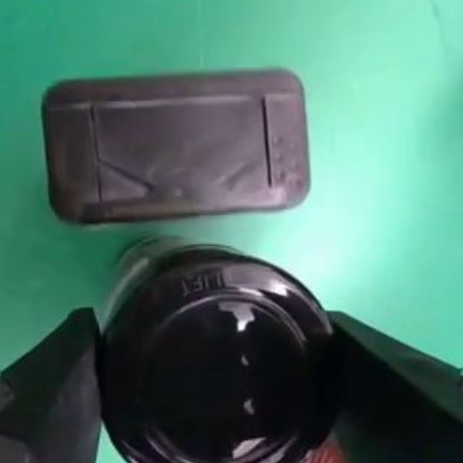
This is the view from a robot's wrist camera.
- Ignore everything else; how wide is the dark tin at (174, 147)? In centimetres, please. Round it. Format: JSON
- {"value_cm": 3}
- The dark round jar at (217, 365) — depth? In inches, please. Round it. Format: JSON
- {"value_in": 4}
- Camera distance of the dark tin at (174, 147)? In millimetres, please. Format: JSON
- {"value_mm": 105}
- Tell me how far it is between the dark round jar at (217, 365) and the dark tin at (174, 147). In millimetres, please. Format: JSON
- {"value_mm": 44}
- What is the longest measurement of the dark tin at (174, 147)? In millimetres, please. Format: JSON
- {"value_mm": 54}
